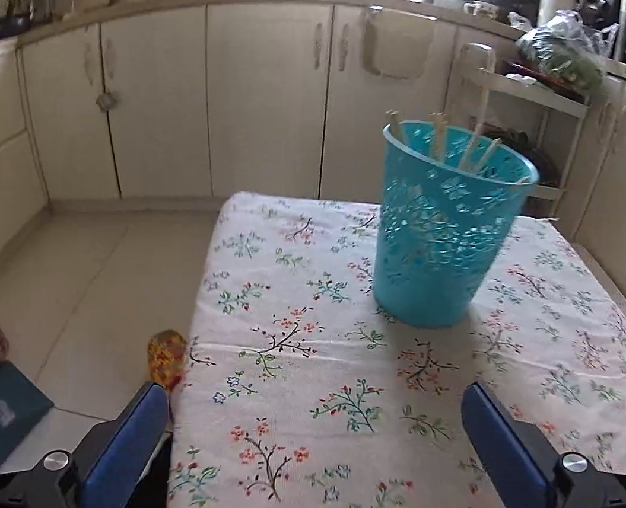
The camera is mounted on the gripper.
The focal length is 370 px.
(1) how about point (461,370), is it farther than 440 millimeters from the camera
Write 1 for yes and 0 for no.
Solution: 0
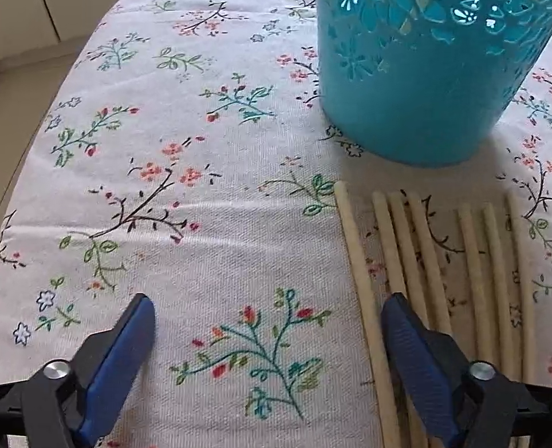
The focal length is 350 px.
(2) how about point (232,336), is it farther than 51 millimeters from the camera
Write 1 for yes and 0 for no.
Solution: 1
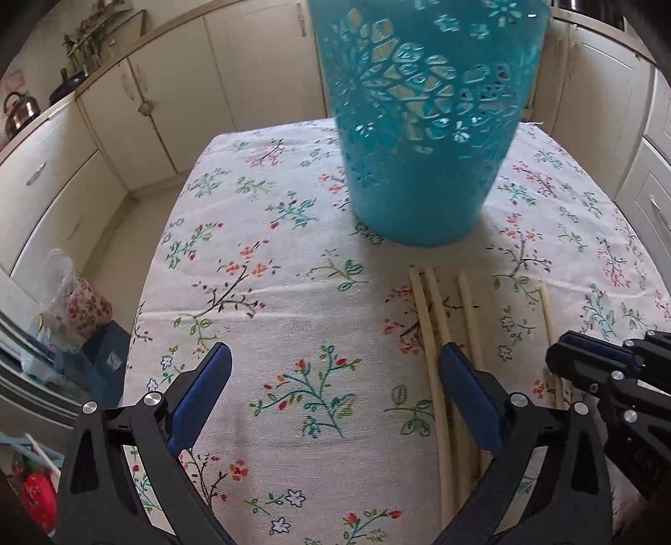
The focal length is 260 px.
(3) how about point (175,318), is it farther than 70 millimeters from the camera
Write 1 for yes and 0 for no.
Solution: 1
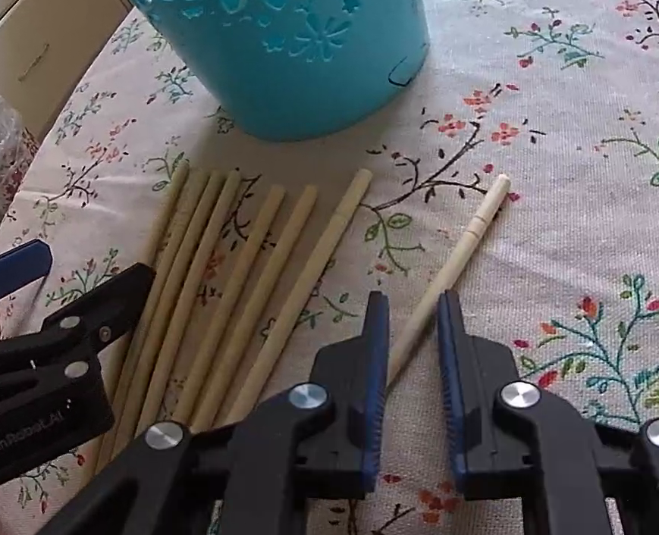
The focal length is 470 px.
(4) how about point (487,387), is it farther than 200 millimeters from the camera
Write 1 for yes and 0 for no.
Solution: 0
